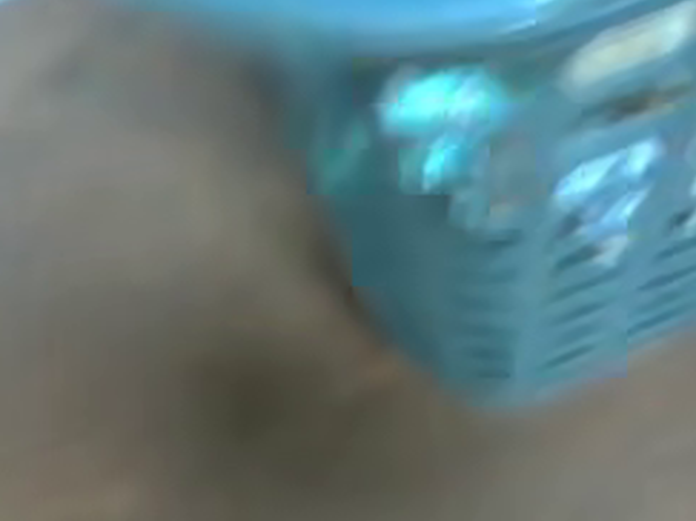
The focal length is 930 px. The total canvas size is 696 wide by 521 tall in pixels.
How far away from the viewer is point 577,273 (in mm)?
266

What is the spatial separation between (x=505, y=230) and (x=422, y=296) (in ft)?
0.172

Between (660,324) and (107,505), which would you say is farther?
(107,505)

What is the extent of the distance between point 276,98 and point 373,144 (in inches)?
12.28

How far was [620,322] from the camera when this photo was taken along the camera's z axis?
33.2 centimetres

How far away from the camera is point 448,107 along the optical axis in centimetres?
17.5

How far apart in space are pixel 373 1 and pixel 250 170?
0.343m

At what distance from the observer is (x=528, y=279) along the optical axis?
0.834ft

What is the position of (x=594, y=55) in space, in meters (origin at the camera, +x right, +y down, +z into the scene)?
(0.045, -0.038, 0.171)

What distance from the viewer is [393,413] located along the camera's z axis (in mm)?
394

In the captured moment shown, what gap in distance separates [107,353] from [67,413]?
1.26 inches

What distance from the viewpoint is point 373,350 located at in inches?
16.15

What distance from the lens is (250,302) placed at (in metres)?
0.432

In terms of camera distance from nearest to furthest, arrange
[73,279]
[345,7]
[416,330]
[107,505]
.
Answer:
[345,7] → [416,330] → [107,505] → [73,279]

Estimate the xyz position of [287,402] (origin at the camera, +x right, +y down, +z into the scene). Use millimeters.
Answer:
(-26, 61, 404)

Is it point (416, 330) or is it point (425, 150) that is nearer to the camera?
point (425, 150)

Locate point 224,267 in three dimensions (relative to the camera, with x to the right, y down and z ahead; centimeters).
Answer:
(-5.8, 0.3, 44.4)

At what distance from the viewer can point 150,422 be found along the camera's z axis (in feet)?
1.338

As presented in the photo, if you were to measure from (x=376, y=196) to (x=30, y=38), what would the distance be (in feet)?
1.306

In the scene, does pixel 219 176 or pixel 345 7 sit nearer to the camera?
pixel 345 7

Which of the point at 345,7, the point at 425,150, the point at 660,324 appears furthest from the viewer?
the point at 660,324

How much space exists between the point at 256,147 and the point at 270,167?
0.052 feet

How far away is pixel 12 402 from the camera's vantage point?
0.423 meters
